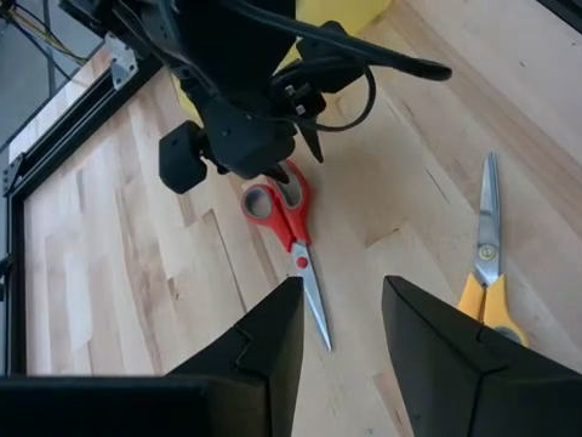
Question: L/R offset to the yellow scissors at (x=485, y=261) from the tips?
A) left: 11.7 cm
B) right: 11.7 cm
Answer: B

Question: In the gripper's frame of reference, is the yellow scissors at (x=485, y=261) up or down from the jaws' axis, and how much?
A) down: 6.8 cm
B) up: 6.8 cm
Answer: A

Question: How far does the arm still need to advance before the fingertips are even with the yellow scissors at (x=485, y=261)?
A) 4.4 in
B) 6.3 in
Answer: B

